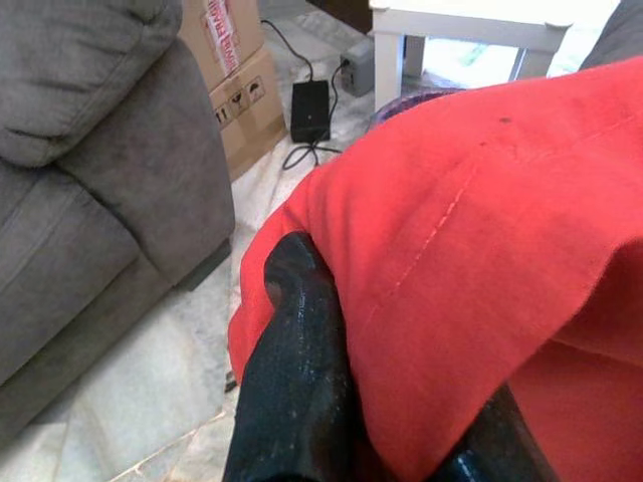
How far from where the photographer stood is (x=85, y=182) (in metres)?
0.502

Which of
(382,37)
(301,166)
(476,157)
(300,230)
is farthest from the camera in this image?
(301,166)

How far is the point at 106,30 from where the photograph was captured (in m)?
0.411

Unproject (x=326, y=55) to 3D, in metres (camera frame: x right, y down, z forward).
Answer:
(0.012, -0.546, 1.188)

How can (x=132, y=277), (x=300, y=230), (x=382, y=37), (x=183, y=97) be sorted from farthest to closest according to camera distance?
(x=382, y=37)
(x=132, y=277)
(x=183, y=97)
(x=300, y=230)

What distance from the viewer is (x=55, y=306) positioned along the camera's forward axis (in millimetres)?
530

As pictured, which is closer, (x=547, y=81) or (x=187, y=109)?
(x=547, y=81)

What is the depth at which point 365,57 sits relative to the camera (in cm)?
101.3

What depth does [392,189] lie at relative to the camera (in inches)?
2.55

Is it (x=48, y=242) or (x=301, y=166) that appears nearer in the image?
(x=48, y=242)

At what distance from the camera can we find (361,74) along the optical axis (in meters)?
1.034

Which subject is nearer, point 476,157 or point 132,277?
point 476,157

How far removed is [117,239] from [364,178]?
0.573 meters

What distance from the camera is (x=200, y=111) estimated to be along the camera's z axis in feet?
1.901

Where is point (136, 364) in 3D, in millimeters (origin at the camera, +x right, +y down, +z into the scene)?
(-347, 226, 762)

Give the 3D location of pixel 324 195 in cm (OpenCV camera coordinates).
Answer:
(0.0, -1.0, 8.5)

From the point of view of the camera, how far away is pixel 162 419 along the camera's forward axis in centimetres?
71.0

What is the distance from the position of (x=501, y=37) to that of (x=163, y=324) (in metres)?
0.804

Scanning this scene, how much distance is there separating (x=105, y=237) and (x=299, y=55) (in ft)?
2.869

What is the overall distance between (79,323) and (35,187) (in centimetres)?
23.8

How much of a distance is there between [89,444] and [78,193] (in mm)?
467

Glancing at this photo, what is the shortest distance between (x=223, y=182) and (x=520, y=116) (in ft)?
2.188

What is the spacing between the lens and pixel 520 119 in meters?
0.062
